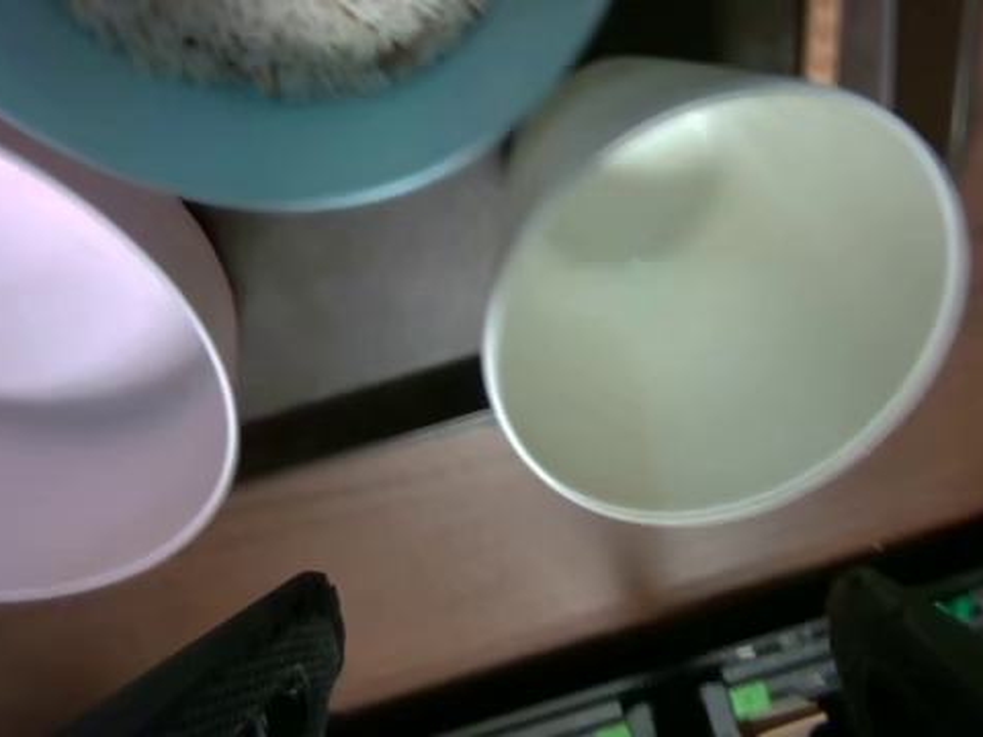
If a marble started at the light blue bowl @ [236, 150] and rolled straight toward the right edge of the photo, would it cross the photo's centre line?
Yes.
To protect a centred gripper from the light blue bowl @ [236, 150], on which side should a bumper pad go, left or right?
Left.
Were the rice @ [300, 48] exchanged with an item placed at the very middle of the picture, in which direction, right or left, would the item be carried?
Left.
